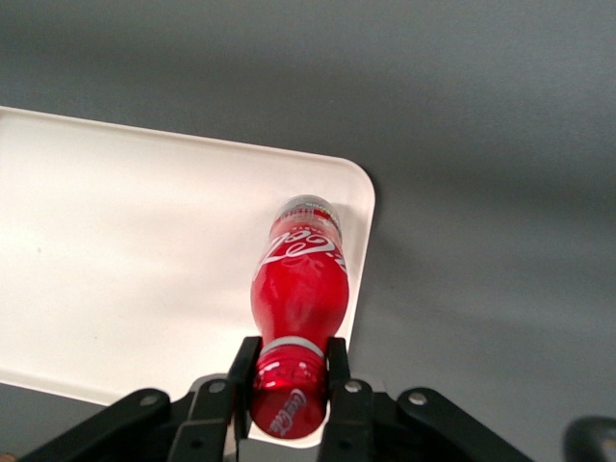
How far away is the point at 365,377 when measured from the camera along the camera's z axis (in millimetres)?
339

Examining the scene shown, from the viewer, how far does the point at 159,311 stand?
1.134ft

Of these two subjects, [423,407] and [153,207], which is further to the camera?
[153,207]

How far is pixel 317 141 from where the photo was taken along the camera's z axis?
316 millimetres

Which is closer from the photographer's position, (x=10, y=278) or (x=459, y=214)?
(x=459, y=214)

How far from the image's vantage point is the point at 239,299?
338mm

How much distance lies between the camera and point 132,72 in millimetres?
321

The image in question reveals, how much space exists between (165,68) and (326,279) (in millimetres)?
251

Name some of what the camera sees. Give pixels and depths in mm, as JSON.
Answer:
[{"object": "bottle", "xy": [297, 289], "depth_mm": 175}]

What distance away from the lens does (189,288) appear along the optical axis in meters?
0.340

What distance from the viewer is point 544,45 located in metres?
0.292

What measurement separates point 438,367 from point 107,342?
312mm

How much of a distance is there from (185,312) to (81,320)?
10.5 cm

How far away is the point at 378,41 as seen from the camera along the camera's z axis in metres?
0.302

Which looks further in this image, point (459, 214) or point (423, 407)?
point (459, 214)

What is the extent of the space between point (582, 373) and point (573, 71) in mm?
256

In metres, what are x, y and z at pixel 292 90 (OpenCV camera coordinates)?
(-0.017, -0.119, 0.312)

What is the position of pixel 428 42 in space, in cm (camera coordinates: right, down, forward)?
(9.4, -15.3, 29.9)
